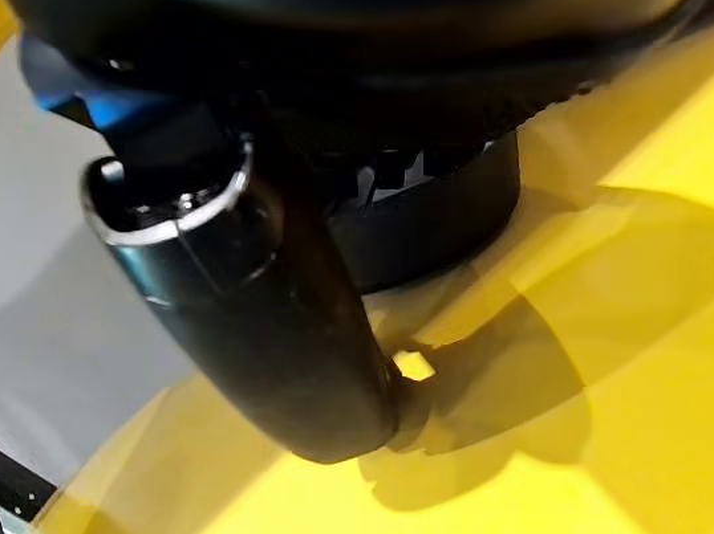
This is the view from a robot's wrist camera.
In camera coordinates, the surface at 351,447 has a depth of 0.072 m.
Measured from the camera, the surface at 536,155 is 0.144 m away.
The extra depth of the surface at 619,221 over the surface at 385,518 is 0.027 m.
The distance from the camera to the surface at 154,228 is 0.050 m.
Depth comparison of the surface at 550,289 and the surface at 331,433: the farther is the surface at 550,289.
